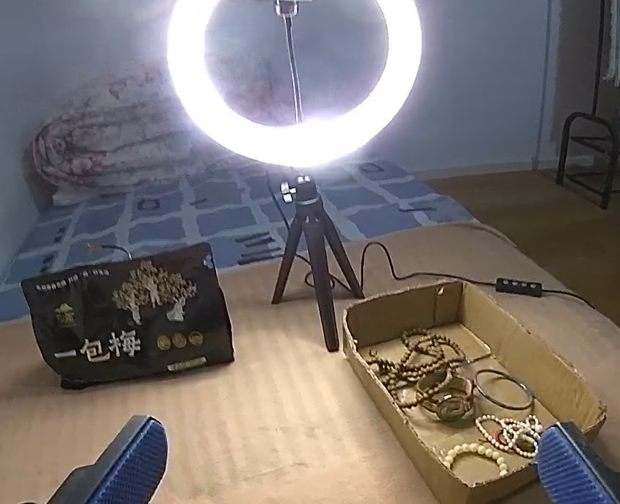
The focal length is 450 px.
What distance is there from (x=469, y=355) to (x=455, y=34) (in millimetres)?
1698

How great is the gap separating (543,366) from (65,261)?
862 mm

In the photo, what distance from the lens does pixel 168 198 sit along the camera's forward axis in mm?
1081

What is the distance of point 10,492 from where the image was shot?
343 mm

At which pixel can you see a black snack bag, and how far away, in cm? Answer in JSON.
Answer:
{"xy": [129, 323], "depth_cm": 48.1}

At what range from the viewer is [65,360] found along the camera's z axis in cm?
46.8

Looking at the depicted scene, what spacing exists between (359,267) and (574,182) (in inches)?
67.50

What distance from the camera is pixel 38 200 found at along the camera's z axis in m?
1.103

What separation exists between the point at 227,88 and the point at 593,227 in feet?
5.292

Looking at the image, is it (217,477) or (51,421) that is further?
(51,421)

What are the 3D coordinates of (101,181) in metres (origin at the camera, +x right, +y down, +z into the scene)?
(-0.567, -0.199, 1.130)

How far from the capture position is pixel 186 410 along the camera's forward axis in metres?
0.452

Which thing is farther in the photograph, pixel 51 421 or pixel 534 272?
pixel 534 272

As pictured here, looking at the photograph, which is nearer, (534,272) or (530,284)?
(530,284)

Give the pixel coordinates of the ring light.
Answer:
[294, 44]

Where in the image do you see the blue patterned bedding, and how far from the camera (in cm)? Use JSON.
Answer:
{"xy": [199, 217], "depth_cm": 95.6}

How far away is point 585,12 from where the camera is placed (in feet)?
5.871

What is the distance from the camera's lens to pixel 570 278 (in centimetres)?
124.4

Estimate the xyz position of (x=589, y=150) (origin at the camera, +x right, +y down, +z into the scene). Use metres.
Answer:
(1.512, -0.594, 2.108)

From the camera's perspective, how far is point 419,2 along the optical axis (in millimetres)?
1634
